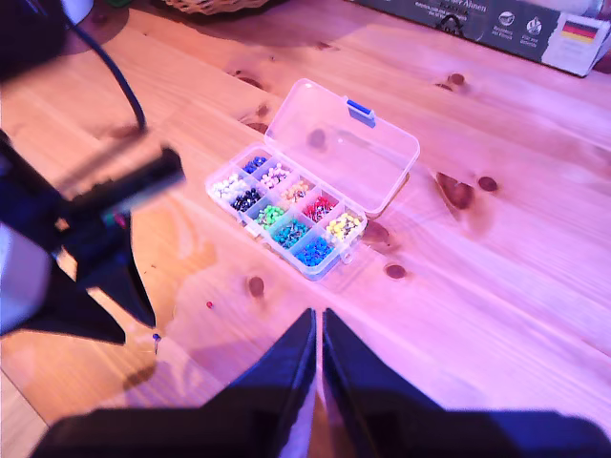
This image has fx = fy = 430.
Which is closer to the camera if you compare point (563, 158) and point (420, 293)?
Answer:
Point (420, 293)
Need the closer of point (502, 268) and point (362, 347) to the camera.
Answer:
Point (362, 347)
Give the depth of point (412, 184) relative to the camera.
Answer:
0.353 m
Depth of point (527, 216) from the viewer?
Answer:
0.326 m
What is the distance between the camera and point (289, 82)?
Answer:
0.438 m
